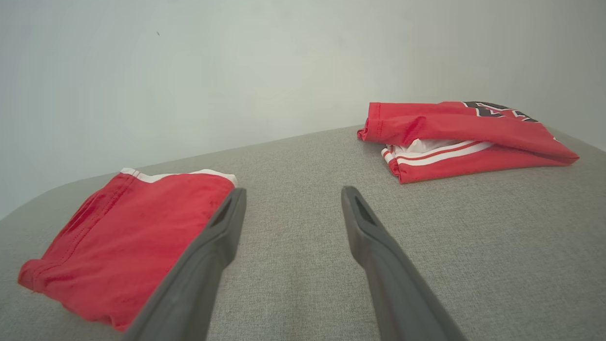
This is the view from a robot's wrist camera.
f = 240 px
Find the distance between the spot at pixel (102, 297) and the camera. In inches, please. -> 6.7 inches
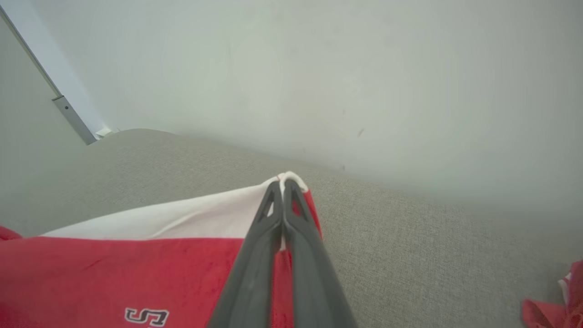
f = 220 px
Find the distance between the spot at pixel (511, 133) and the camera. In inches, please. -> 11.7 inches
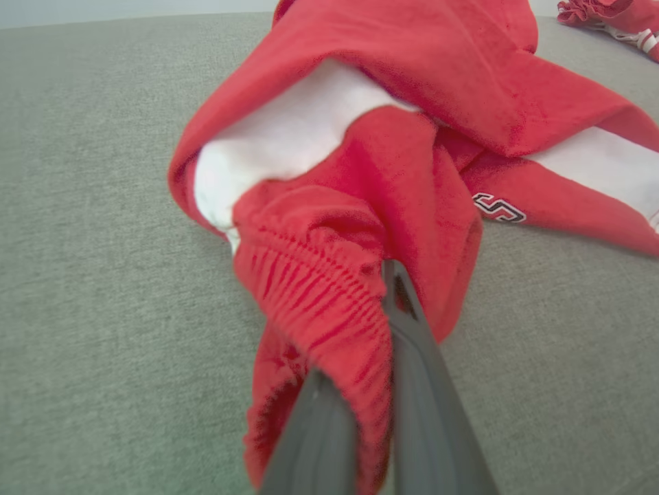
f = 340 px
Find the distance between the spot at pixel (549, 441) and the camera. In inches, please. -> 4.0 inches
